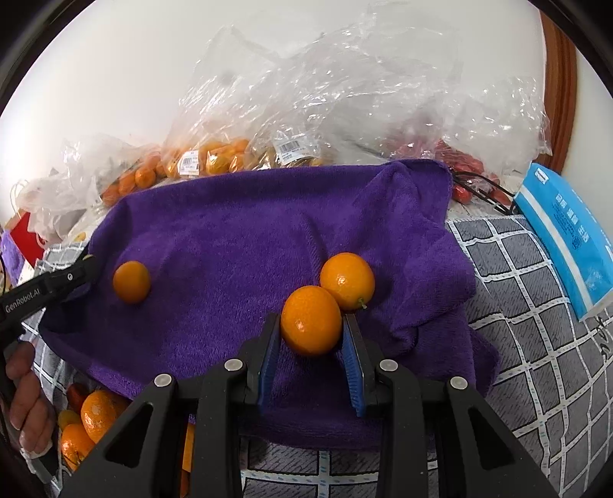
With the gripper camera view in mind, would the orange seen at (x=311, y=324) be narrower than 4.7 cm?
Yep.
Does the purple towel seen at (x=226, y=246) have to move farther from or closer to the camera to get to the grey checked cloth seen at (x=512, y=300)?
Closer.
For the orange seen at (x=311, y=324) to reach the purple towel seen at (x=226, y=246), which depth direction relative to the camera is needed: farther or closer?
Farther.
one word, left or right: which side of the grey checked cloth seen at (x=512, y=300) is the purple towel seen at (x=226, y=246) on in the picture?
Left.
